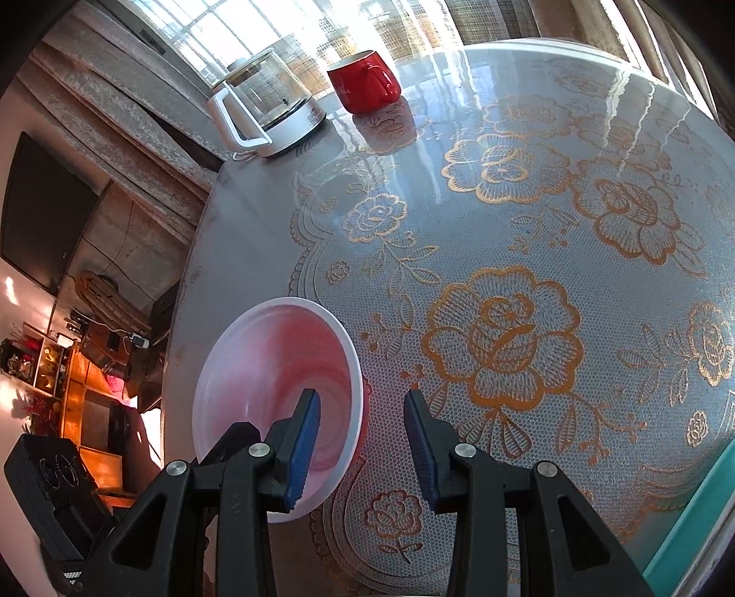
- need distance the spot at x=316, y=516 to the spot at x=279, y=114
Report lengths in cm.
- about 48.7 centimetres
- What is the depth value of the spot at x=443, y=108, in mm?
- about 260 millimetres
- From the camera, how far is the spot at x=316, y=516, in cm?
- about 14.0 centimetres
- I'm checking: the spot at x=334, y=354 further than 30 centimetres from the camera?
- nope
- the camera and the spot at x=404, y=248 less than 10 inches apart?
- yep
